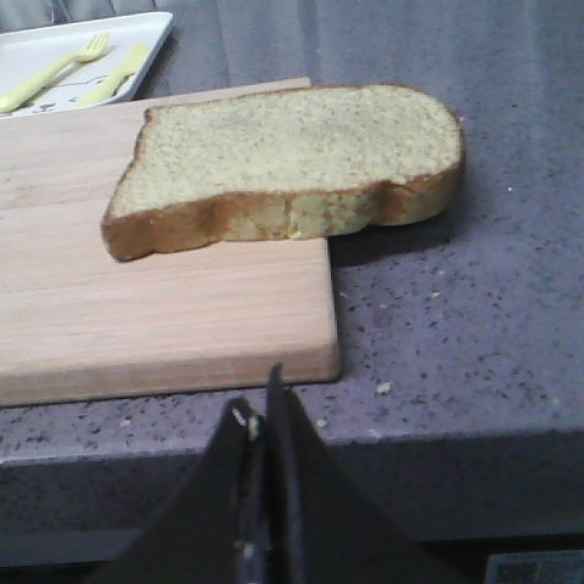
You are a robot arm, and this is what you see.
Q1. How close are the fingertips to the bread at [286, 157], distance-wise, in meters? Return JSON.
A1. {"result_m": 0.15}

